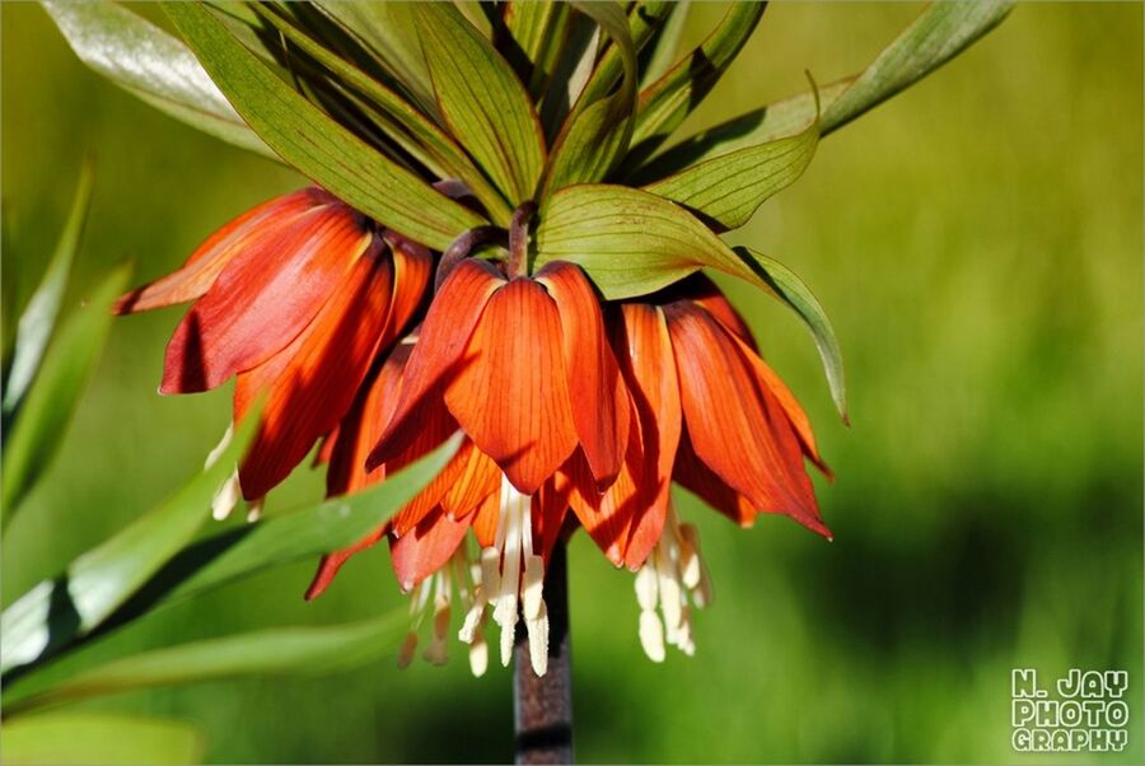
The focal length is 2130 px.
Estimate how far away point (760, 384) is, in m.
0.479
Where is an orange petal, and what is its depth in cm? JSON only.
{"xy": [649, 417], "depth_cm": 46.2}
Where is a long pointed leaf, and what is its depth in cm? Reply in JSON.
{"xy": [664, 256], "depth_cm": 44.4}
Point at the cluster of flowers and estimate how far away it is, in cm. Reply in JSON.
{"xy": [509, 401], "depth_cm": 43.6}
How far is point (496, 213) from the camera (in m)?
0.480
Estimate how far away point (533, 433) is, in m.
0.434
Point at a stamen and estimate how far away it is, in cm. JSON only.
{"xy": [672, 589], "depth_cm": 50.3}
